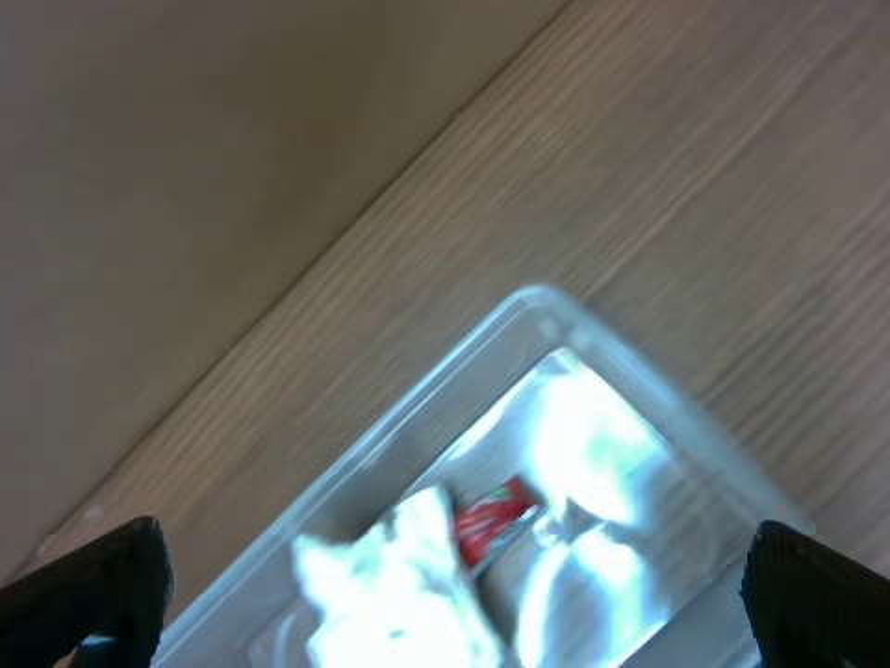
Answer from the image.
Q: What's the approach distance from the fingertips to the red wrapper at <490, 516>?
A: I'd say 0.203 m.
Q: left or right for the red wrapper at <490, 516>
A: Looks like right.
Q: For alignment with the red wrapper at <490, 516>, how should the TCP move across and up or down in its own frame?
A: Move the gripper 0.020 m to the right and 0.173 m down.
